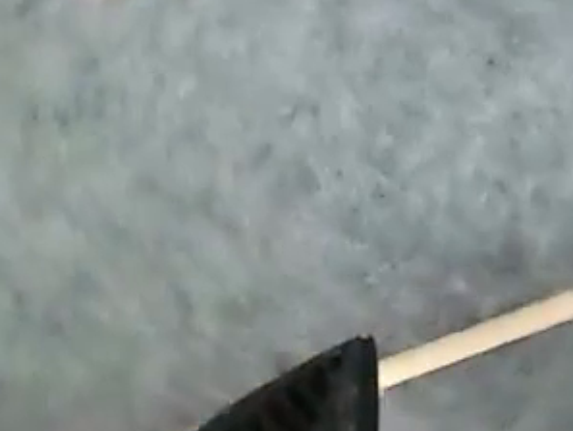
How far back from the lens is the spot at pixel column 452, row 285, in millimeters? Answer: about 187 mm
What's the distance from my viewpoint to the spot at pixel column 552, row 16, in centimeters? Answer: about 17.2 cm
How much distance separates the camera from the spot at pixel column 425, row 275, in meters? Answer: about 0.186 m
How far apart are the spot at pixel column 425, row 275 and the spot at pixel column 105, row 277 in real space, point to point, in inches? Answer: about 2.6 in
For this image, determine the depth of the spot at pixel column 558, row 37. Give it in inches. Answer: about 6.8 in
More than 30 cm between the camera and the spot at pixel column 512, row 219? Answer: no
